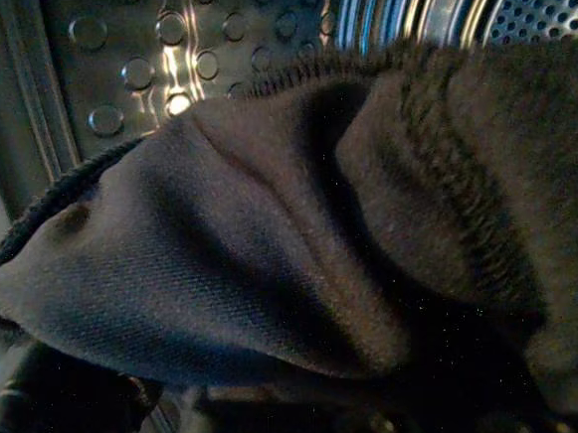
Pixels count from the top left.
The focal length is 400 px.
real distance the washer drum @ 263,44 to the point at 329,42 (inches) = 3.5
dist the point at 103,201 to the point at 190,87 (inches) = 11.5
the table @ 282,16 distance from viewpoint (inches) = not in the image
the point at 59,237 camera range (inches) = 2.7
